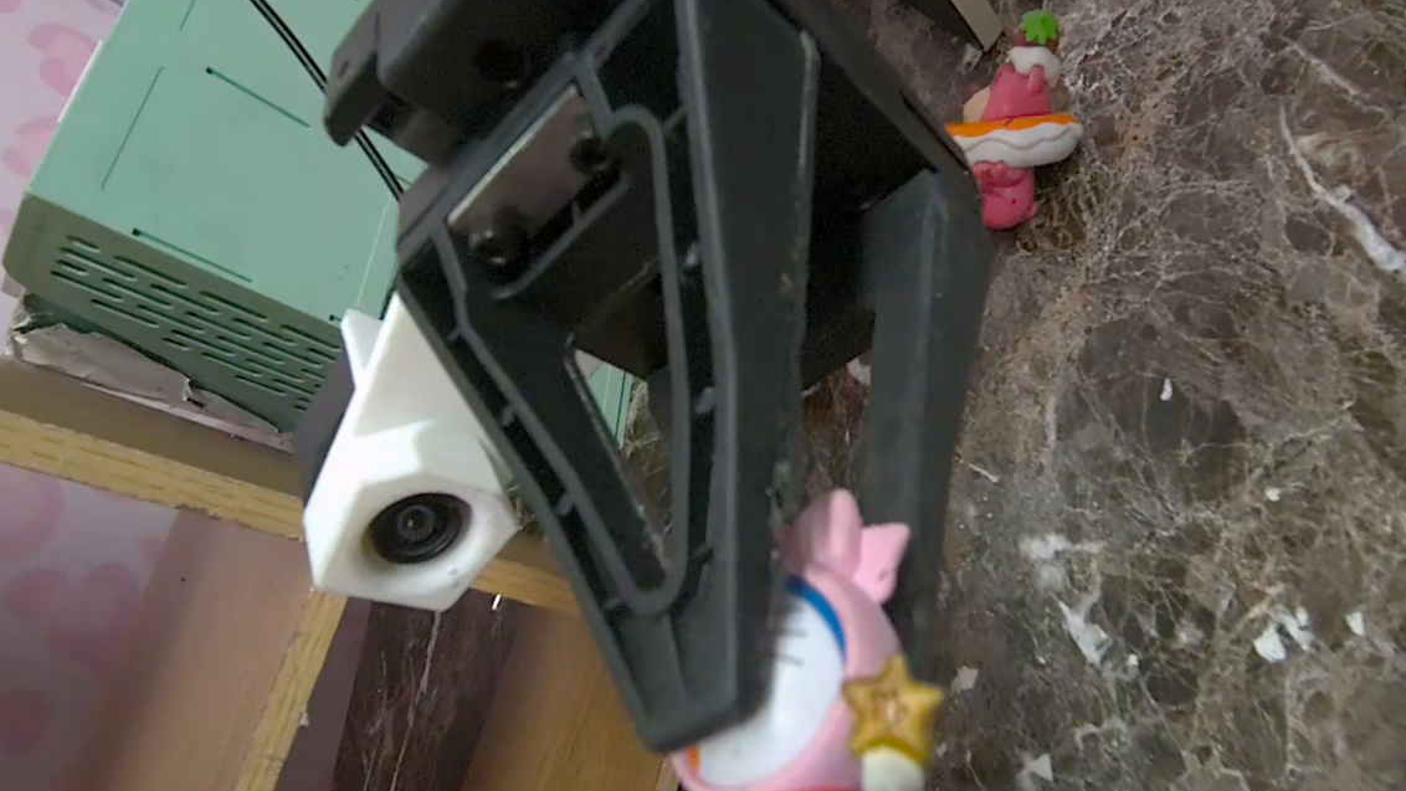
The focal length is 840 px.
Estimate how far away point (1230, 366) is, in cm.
25.2
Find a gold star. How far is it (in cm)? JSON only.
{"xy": [889, 699], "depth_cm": 8.5}
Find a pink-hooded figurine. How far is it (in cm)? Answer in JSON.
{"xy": [815, 777], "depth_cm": 8.2}
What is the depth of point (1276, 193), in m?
0.261
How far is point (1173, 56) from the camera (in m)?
0.307
